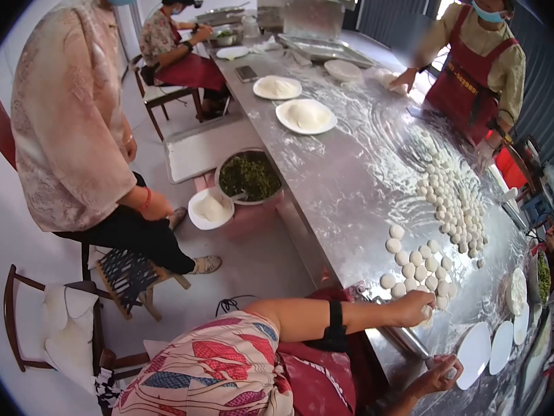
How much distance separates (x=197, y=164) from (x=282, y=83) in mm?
504

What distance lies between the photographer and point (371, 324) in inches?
11.41

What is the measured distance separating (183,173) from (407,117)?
0.994m

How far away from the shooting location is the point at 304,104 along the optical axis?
0.623 metres

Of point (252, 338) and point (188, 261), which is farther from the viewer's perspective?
point (188, 261)

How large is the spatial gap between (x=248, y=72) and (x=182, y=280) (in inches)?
39.26

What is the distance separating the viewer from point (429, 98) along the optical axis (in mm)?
760

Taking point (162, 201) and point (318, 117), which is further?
point (318, 117)

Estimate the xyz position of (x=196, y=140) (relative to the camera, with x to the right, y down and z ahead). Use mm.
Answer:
(-402, -338, 962)

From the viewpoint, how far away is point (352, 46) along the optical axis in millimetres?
2594

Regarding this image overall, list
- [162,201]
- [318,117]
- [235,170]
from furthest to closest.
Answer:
[235,170]
[318,117]
[162,201]

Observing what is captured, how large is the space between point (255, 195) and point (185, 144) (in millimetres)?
479

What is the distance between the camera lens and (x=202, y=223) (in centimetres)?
76.5

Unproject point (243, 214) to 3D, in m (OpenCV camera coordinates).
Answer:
(-0.132, 0.025, 0.827)

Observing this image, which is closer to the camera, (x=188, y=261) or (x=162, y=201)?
(x=162, y=201)

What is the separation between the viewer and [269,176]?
810mm

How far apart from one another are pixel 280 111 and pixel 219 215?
432 millimetres

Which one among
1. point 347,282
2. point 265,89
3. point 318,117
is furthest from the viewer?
point 265,89

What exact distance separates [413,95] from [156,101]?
144.1cm

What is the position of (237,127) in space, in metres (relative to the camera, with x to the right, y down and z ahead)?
(-0.206, -0.414, 1.025)

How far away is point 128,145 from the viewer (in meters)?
0.566

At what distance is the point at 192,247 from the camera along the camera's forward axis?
103.1 centimetres

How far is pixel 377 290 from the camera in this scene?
0.390 metres
